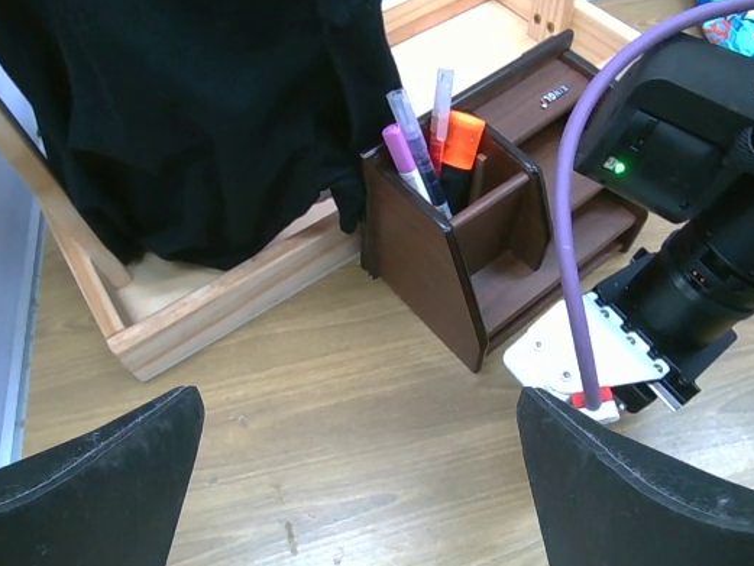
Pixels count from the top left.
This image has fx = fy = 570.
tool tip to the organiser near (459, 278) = 234 millimetres
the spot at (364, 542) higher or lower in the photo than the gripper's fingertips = lower
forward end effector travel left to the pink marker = 235 millimetres
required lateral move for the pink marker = right
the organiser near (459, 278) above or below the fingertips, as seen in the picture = above
